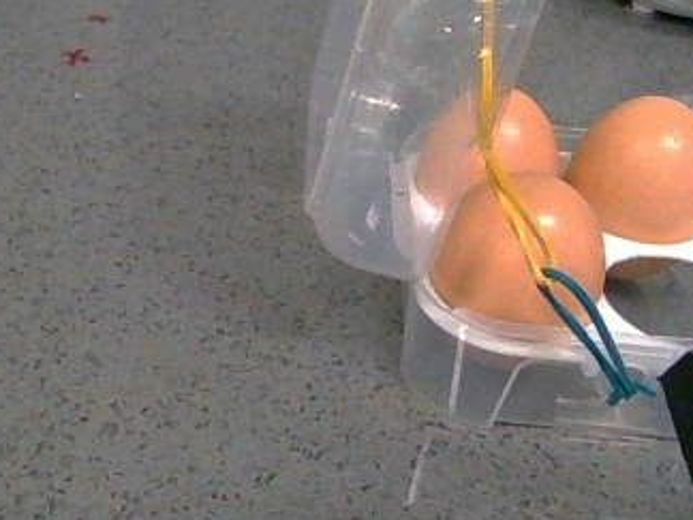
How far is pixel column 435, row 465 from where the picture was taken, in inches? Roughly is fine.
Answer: 9 in
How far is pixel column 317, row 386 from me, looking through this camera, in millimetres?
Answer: 237 mm
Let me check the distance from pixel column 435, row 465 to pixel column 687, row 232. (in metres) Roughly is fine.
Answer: 0.10 m
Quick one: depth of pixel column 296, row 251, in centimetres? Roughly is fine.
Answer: 28 cm
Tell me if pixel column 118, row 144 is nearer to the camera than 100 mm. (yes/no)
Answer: no
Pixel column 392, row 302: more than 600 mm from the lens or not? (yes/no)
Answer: no
